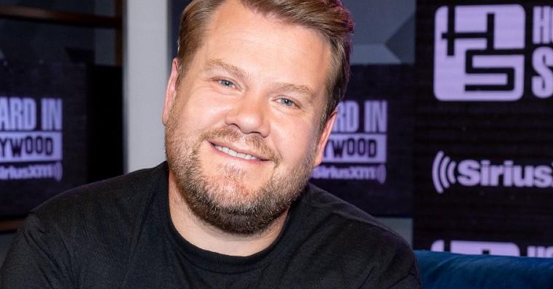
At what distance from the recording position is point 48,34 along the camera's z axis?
169 inches

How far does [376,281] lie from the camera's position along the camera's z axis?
136 centimetres

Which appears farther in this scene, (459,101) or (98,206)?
(459,101)

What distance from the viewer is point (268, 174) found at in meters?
1.40

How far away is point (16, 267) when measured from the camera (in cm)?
127

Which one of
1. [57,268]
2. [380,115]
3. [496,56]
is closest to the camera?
[57,268]

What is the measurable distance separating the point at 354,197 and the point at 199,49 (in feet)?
9.00

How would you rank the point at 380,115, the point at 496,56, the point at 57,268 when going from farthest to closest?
the point at 380,115
the point at 496,56
the point at 57,268

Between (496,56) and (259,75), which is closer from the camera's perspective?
(259,75)

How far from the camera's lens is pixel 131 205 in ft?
4.62

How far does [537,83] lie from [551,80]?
50 mm

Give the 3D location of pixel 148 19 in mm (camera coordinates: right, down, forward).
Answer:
(-658, -645, 4171)

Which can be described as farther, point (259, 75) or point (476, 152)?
point (476, 152)

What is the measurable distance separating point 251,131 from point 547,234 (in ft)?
6.11

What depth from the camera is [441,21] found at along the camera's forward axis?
9.78 ft

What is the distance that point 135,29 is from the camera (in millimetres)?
4181

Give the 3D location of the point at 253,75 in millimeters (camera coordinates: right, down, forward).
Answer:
(-40, -117, 1386)

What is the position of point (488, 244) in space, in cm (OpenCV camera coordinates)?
(78, 37, 294)

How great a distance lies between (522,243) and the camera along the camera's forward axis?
9.54ft

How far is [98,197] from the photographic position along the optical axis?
4.60ft

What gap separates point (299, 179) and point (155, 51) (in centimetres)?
289

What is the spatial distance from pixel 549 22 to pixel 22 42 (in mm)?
2625

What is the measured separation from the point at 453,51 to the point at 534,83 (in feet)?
1.02
